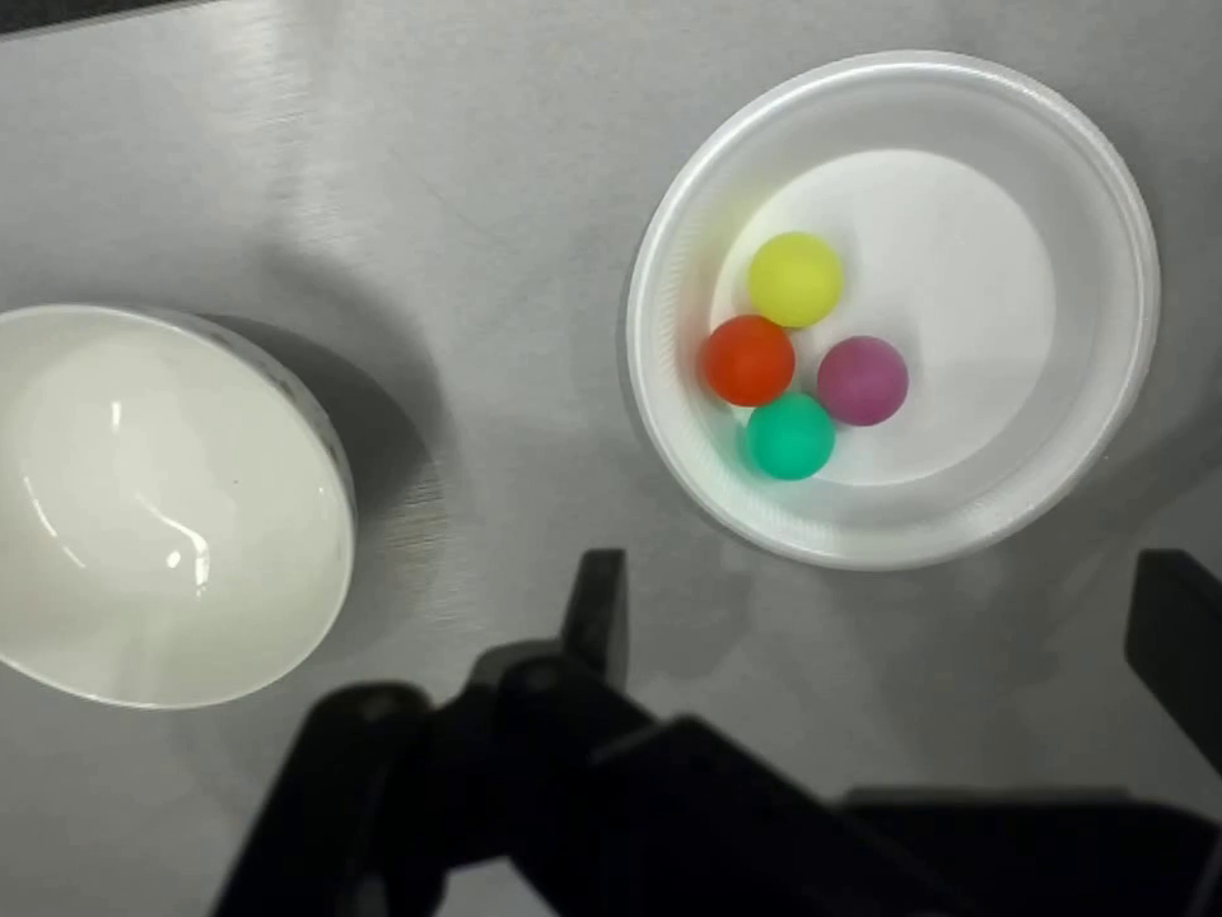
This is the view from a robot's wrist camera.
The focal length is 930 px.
gripper aperture needed for the green ball at (788, 437)?
0.040 meters
how wide the yellow ball at (793, 279) is?
0.040 meters
What's the orange-red ball at (747, 361)'s width?
0.039 meters
Width of the purple ball at (864, 382) please.
0.038 meters
Estimate the camera's range to the yellow ball at (793, 279).
0.383 meters
